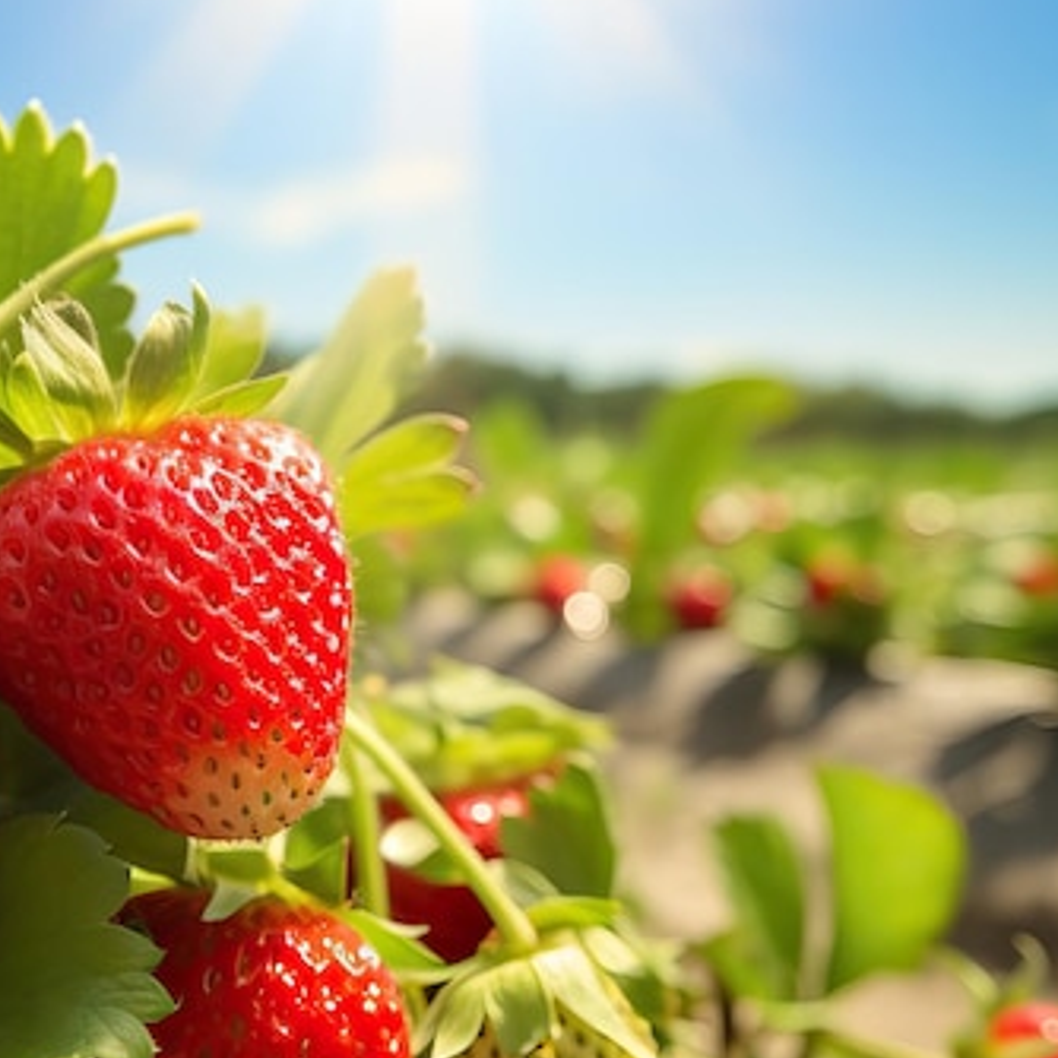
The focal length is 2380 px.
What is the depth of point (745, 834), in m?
0.300
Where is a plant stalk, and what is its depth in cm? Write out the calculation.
Position in the image: (445, 834)
Edges: (350, 711), (533, 945)
Size in pixels = √((533 − 350)² + (945 − 711)²) = 297 px
Real size ≈ 2.6 cm
Depth = focal length × real size ÷ size in pixels = 2380 × 2.6 ÷ 297 = 20.8 cm
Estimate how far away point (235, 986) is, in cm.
19.8
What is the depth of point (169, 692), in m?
0.187
